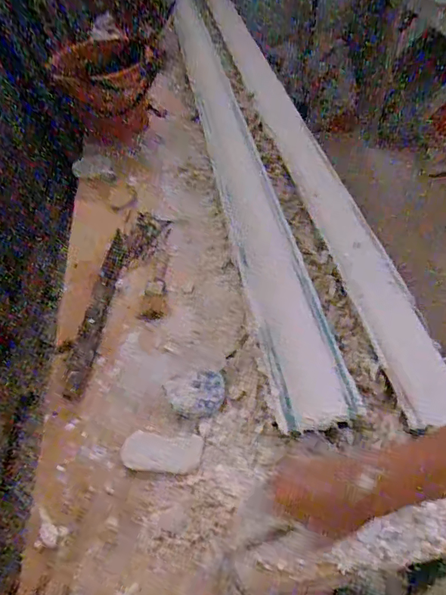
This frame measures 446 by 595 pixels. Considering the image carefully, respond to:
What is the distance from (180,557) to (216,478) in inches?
4.04

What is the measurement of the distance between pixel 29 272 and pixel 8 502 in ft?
1.433

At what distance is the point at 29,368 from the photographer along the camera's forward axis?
74.5 centimetres

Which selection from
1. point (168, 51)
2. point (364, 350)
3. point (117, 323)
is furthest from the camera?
point (168, 51)

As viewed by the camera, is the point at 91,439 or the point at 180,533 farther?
the point at 91,439

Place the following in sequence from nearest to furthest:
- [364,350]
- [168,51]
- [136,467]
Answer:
1. [136,467]
2. [364,350]
3. [168,51]

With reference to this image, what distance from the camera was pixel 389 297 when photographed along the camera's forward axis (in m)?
0.726

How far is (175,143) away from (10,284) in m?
0.564

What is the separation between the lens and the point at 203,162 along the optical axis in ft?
3.655

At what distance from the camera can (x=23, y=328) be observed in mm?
796

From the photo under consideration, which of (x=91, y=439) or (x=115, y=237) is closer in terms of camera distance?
(x=91, y=439)

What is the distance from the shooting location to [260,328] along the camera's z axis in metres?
0.678

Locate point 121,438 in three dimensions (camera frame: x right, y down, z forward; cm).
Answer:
(-14.9, 20.7, 64.5)

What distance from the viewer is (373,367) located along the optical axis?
654 millimetres

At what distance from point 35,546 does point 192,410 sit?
0.263m

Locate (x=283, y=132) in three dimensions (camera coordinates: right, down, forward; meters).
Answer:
(0.154, -0.415, 1.108)

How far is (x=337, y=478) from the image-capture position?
568 mm

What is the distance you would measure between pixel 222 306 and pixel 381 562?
450 mm

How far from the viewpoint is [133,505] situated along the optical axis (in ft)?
1.900

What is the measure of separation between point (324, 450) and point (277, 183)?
2.170 ft

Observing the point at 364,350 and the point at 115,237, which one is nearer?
the point at 364,350

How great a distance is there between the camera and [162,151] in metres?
1.146

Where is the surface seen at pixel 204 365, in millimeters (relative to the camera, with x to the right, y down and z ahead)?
(-29, 108, 698)
